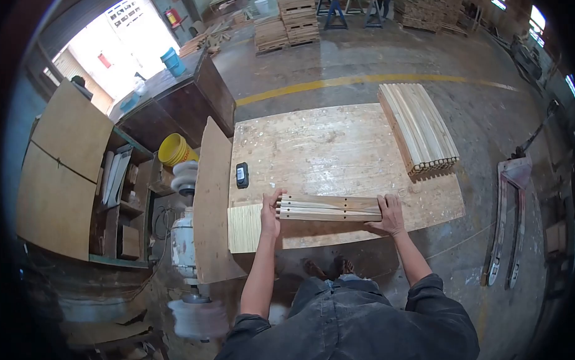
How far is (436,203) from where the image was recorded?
1.901 feet

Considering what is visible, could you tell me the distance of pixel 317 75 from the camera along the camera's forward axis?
6.792 ft

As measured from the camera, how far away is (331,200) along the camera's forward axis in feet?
1.99

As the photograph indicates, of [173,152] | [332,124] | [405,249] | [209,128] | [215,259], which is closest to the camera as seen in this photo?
[405,249]

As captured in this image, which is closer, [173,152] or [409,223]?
[409,223]

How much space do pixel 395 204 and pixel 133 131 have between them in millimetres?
2129

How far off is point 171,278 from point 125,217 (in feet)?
2.46

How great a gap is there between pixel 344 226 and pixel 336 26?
10.894 feet

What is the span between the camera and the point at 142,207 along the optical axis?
1568mm

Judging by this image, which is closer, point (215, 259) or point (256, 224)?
point (215, 259)

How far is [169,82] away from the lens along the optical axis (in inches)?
49.06

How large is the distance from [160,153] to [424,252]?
2.55m

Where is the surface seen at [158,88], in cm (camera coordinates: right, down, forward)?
(-117.4, -81.0, 128.4)

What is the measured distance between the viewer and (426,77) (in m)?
1.75

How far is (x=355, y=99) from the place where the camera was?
1.78m

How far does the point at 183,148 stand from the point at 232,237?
1.28m

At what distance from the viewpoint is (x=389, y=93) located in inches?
27.94

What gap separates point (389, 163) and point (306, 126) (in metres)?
0.39

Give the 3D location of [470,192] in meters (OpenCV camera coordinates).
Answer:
(1.777, 0.134, 1.208)

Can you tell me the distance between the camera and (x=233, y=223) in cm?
71.4

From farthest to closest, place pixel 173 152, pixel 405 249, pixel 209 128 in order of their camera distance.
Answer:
pixel 173 152 → pixel 209 128 → pixel 405 249

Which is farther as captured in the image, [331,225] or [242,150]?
[242,150]

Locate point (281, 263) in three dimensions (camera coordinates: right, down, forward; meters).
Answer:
(-0.051, 0.639, 1.372)
